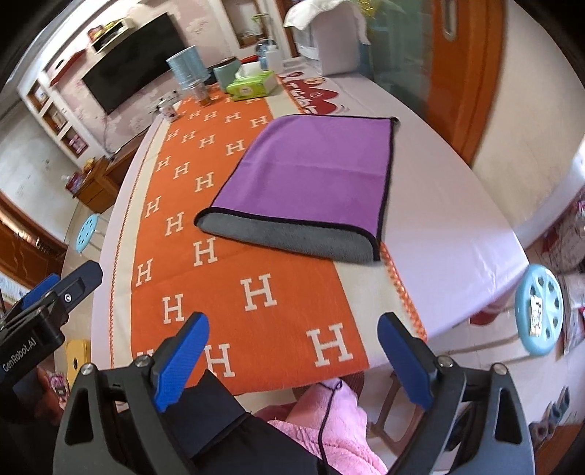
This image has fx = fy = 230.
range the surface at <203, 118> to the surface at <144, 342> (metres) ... 0.67
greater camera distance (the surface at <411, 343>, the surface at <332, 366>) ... surface at <332, 366>
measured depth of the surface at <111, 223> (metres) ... 0.48
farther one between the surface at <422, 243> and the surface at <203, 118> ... surface at <203, 118>
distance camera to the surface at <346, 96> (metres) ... 0.48
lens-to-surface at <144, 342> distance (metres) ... 0.29
